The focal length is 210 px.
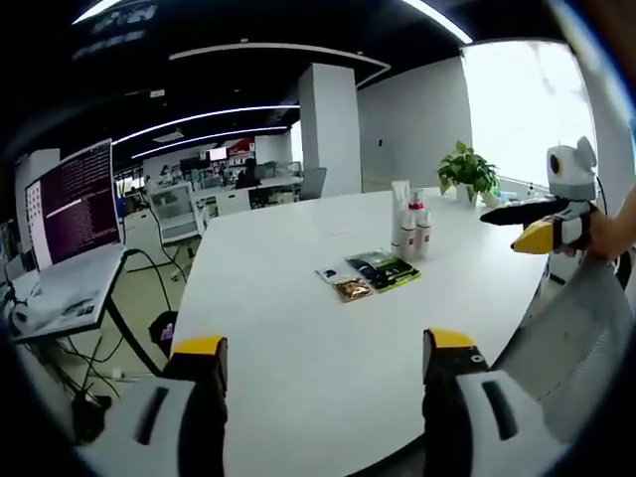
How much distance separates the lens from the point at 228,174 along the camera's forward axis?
10.327 feet

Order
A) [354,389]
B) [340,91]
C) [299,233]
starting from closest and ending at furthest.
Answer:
[354,389] → [299,233] → [340,91]

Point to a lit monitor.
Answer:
[75,204]

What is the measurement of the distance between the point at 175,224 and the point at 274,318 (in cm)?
186.9

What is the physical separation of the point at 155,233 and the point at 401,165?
12.451 feet

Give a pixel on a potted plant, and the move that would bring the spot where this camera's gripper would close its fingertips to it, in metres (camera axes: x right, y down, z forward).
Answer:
(467, 169), offset (0.833, -0.438, 0.804)

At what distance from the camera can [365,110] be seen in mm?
3673

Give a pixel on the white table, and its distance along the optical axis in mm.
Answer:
(298, 328), 305 mm

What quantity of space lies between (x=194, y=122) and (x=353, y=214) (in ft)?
17.847

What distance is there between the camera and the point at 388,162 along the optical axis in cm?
350.5

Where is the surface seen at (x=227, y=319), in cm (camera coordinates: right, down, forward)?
(-16.7, 14.5, 32.4)

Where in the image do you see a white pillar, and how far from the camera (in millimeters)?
(330,129), 2985 millimeters

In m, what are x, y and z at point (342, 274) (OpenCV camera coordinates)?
(0.046, 0.080, 0.450)

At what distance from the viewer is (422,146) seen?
273.8cm

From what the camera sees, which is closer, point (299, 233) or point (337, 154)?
point (299, 233)

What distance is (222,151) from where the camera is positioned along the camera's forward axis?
4768 mm

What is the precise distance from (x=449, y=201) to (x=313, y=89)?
279.3 centimetres

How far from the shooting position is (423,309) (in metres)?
0.314

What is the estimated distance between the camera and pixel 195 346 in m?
0.081

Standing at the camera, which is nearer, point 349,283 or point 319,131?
point 349,283

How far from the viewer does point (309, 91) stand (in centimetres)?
282.0
